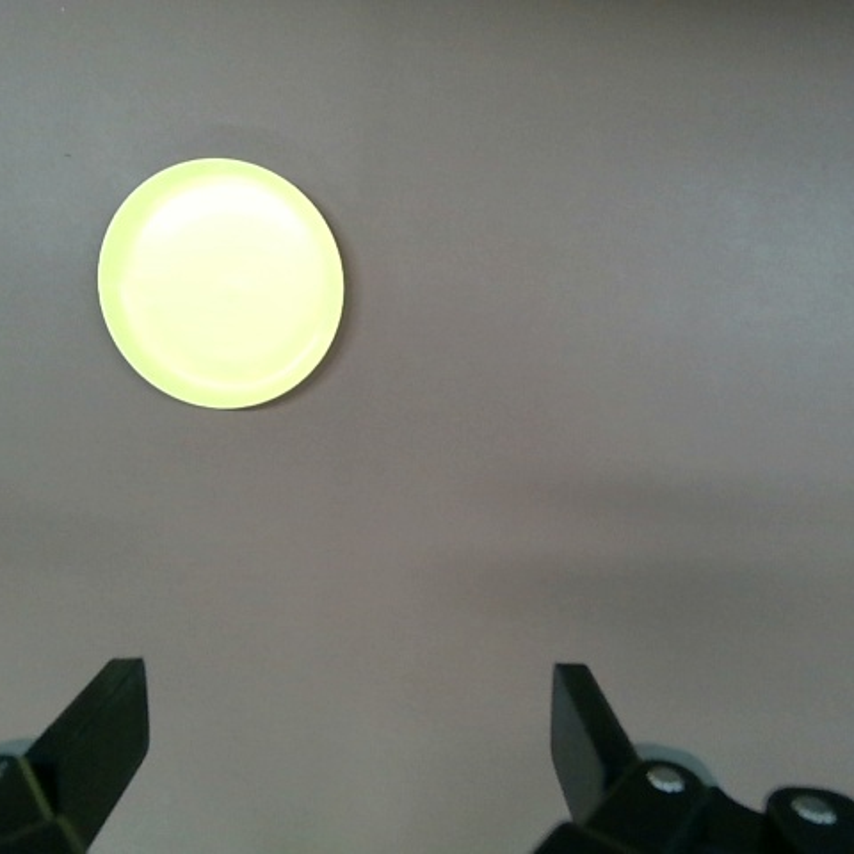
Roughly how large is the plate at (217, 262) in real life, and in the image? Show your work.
Actual size: about 18.5 cm
Edges: (220, 159), (220, 408)
Size in pixels = 408 - 159 = 249 px
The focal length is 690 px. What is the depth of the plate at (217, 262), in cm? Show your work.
Distance = focal length * actual size / size in pixels = 690 * 18.5 / 249 = 51.3 cm
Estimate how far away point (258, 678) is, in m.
0.59
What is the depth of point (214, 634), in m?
0.58
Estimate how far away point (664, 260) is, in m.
0.53
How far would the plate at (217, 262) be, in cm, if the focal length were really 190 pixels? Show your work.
Distance = focal length * actual size / size in pixels = 190 * 18.5 / 249 = 14.1 cm
